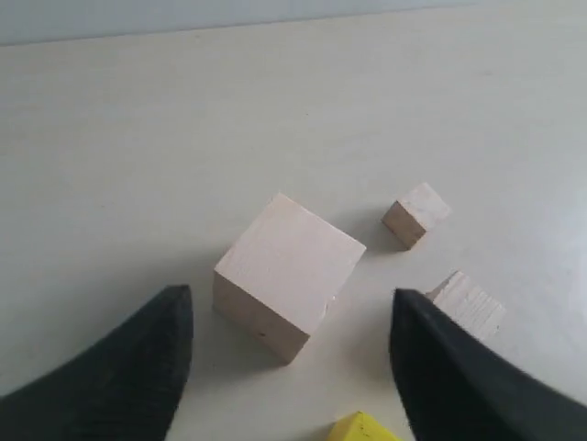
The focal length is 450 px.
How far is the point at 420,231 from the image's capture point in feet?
1.31

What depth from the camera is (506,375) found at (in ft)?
0.26

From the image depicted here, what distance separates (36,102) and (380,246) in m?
0.36

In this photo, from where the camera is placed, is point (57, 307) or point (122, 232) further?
point (122, 232)

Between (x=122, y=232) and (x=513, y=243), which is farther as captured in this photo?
(x=513, y=243)

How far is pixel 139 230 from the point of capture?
392mm

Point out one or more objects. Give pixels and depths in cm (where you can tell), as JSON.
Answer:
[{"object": "yellow cube", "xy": [363, 430]}, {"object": "small wood cube", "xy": [415, 213], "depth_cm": 40.2}, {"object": "large wood cube", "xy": [286, 276], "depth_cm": 30.6}, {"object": "medium wood cube", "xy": [468, 302], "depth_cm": 34.3}]

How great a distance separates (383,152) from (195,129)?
201 millimetres

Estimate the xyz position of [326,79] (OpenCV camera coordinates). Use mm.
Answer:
(41, -143, 536)

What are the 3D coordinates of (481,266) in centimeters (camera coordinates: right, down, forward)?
(17.9, 6.3, 43.1)

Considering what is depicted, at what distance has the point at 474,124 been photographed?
1.757 ft

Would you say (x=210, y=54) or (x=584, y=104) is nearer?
(x=210, y=54)

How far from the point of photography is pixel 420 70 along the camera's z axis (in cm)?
57.4

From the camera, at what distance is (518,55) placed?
2.054 feet

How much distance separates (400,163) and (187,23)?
297 millimetres

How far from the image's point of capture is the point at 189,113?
0.47 metres

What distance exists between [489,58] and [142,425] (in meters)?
0.65

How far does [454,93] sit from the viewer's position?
0.56m
